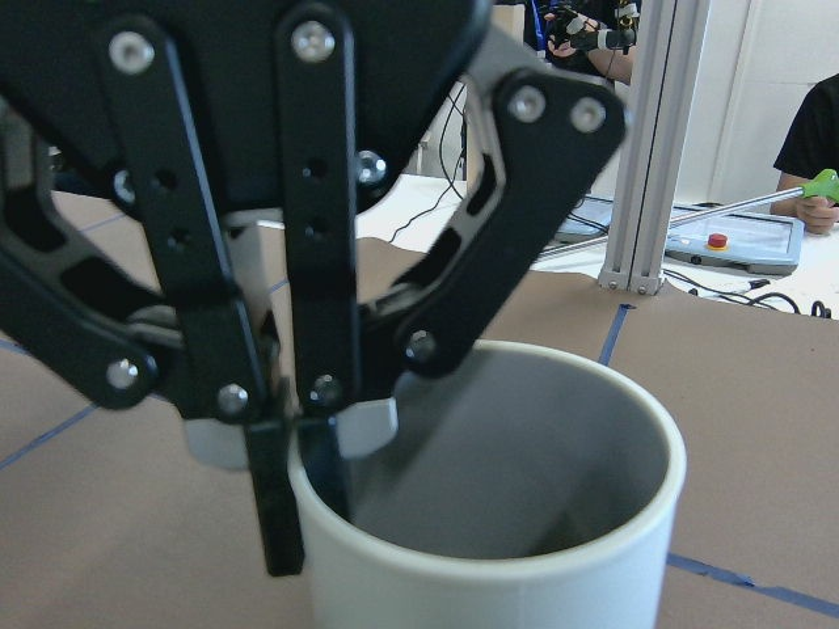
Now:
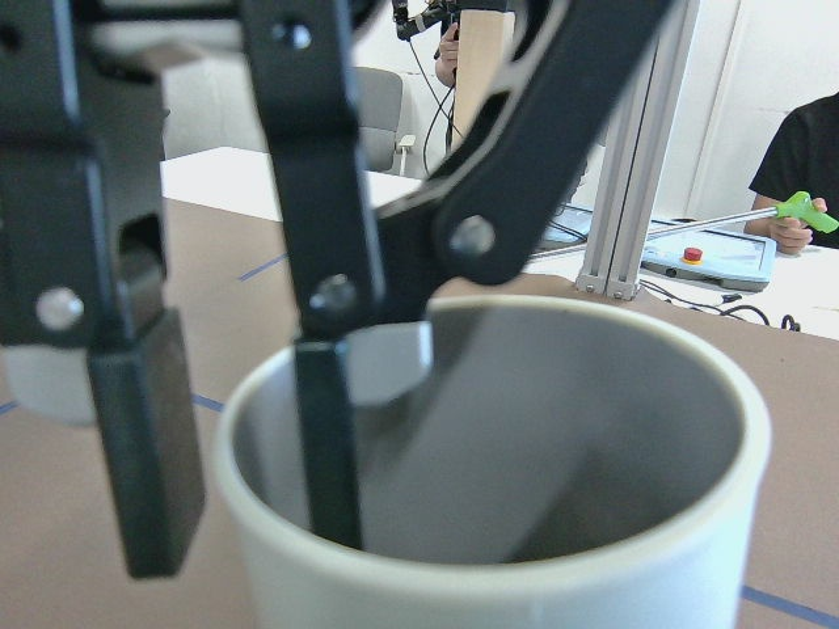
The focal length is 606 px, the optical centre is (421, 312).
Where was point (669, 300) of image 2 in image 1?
[694, 290]
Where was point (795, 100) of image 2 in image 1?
[818, 72]
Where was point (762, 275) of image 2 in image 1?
[790, 258]
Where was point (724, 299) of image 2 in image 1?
[752, 285]
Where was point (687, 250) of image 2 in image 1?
[712, 237]
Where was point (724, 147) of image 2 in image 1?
[746, 124]
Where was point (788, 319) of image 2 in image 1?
[818, 305]
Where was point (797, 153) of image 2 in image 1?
[822, 129]
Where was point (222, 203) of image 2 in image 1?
hidden
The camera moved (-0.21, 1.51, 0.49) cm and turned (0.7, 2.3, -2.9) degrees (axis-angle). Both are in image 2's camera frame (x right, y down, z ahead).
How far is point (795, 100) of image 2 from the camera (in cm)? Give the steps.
Same point in image 1: (818, 72)
Lens distortion: small
Corrected for the turn = (818, 72) rotated by (-0.7, -2.3, 2.9) degrees = (793, 106)
Shift in y = 106 − 100 = 6 px, too small to triangulate
Depth by eye ≈ 214.3 cm
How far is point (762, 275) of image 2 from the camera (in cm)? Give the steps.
Same point in image 1: (790, 258)
Lens distortion: small
Corrected for the turn = (790, 258) rotated by (-0.7, -2.3, 2.9) degrees = (759, 284)
Shift in y = 284 − 275 = 9 px, too small to triangulate
Depth by eye ≈ 99.8 cm
